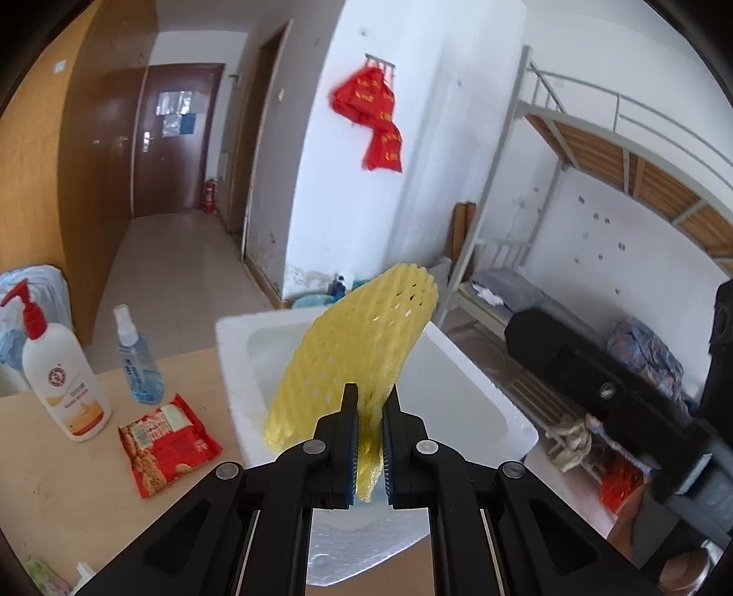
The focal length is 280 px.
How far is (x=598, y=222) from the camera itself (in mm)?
1409

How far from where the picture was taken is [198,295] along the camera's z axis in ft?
5.470

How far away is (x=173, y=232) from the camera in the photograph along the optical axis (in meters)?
2.379

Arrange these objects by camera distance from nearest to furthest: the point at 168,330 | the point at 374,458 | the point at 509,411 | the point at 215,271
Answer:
the point at 374,458 → the point at 509,411 → the point at 168,330 → the point at 215,271

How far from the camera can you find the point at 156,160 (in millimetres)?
2310

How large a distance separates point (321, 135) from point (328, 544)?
148.9cm

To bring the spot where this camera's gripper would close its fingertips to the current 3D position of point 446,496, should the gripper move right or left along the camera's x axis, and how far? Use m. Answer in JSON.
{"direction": "right", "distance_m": 0.019}

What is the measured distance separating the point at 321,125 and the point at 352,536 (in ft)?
4.877

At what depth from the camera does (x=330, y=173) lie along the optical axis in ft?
4.377

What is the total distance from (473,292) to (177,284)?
6.453 feet

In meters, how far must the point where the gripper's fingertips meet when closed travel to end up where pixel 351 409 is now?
0.037

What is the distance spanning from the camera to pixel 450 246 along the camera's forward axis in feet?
7.673

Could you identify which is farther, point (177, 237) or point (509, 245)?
point (177, 237)

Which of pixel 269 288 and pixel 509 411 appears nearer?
pixel 509 411

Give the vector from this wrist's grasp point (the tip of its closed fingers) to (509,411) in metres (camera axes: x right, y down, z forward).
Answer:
(0.101, 0.031, 0.045)

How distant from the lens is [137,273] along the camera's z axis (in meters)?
1.667

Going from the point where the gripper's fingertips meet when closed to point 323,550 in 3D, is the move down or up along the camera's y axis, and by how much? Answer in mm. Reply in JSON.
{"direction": "down", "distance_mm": 59}

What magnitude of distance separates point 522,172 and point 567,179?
0.388m

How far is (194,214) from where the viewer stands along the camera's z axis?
2.900m

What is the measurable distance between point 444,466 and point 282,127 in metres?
1.779

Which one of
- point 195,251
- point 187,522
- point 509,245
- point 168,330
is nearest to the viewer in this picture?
point 187,522

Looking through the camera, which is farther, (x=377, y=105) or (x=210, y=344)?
(x=210, y=344)

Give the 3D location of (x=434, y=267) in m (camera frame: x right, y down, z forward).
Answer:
(0.495, -0.389, 2.066)

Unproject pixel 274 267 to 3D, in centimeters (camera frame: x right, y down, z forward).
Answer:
(-58.4, -32.0, 166.4)

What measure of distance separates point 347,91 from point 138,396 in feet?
4.571

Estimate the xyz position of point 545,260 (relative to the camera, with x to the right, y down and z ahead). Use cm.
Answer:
(135.0, -44.9, 181.0)

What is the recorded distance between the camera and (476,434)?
0.167 metres
